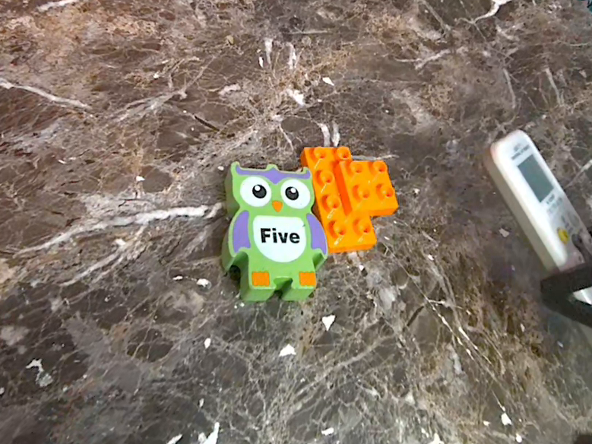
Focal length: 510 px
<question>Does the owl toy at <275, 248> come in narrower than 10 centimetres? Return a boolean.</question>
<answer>True</answer>
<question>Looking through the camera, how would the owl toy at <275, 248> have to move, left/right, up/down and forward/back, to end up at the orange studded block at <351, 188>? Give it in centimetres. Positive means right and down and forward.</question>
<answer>4.3, -2.8, 3.6</answer>
